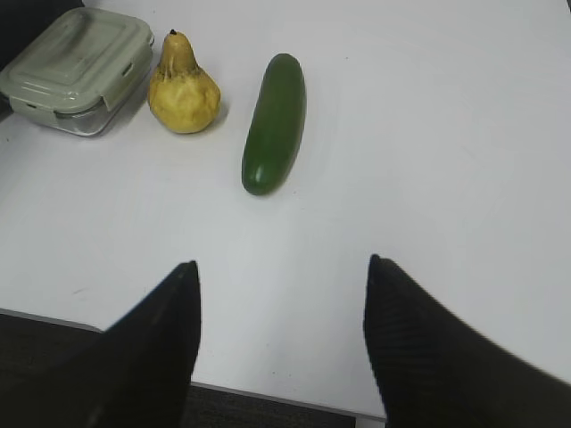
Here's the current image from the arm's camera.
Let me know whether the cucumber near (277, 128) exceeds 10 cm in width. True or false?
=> False
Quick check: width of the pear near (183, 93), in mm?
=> 58 mm
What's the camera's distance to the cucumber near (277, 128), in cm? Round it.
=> 39 cm
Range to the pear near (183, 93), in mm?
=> 390 mm
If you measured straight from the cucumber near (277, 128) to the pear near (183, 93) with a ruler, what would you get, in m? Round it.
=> 0.09 m
